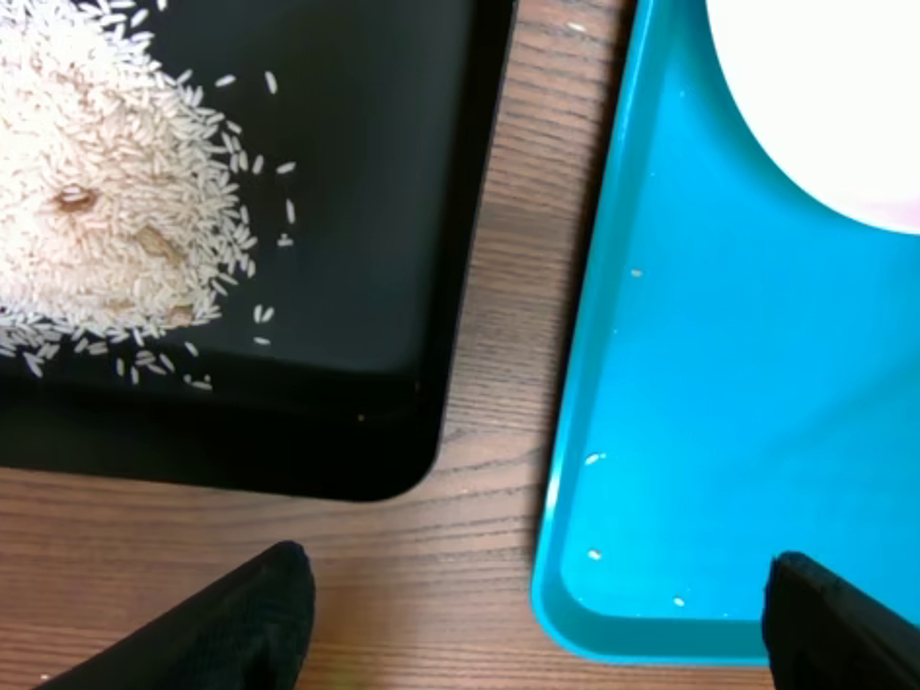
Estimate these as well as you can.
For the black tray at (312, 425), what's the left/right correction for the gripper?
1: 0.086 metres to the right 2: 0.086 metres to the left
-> 2: 0.086 metres to the left
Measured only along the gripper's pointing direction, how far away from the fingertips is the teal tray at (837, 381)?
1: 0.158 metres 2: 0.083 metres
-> 1: 0.158 metres
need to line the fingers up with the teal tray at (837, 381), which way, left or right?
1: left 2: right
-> 2: right
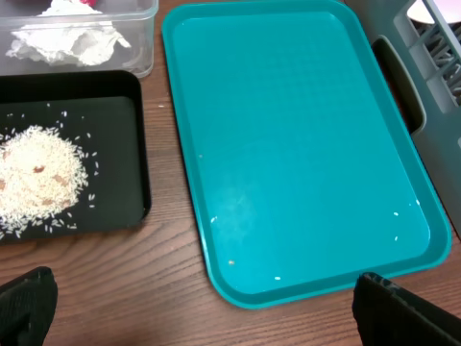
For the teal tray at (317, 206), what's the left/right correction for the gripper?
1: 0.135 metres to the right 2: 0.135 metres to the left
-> 1: 0.135 metres to the right
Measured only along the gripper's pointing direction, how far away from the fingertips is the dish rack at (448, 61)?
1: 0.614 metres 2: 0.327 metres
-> 2: 0.327 metres
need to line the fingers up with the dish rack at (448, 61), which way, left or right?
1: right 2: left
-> 1: right
